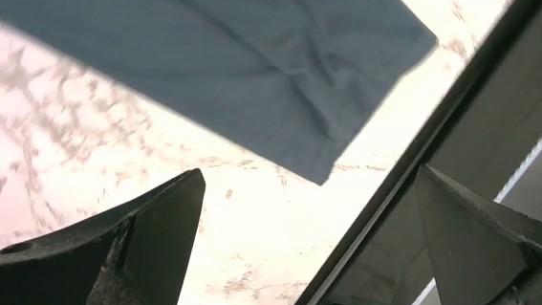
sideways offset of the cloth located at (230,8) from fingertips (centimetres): 6.3 to the left
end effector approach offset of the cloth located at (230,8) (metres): 0.189
